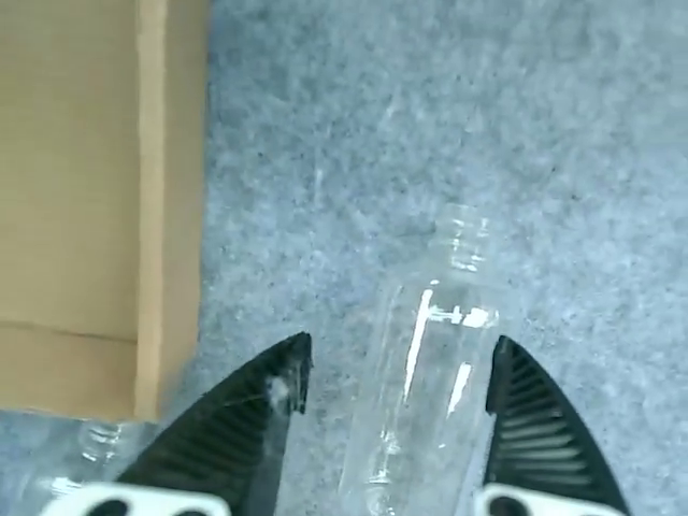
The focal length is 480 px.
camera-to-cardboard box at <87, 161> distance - 14.7cm
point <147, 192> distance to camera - 11.0cm
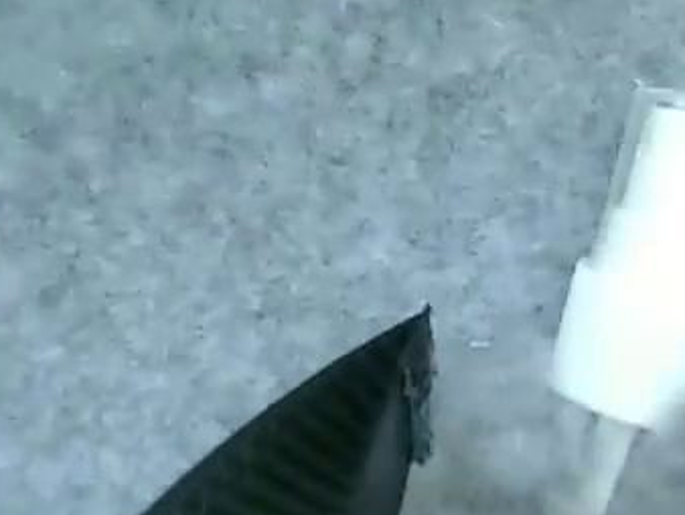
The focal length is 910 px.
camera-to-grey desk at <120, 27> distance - 14.0cm
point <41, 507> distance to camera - 16.4cm
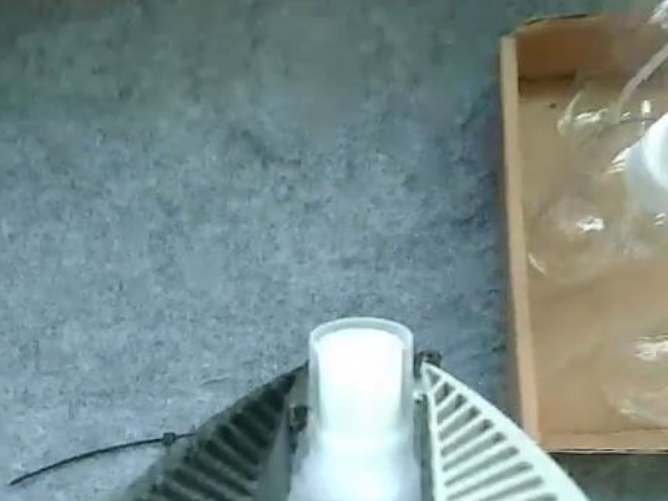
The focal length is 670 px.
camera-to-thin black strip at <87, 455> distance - 29.2cm
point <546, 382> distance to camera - 26.8cm
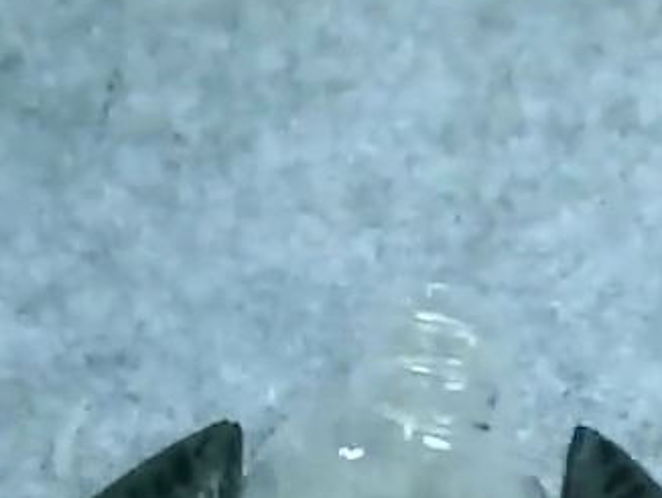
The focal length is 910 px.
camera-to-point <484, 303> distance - 12.8cm
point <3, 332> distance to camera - 13.0cm
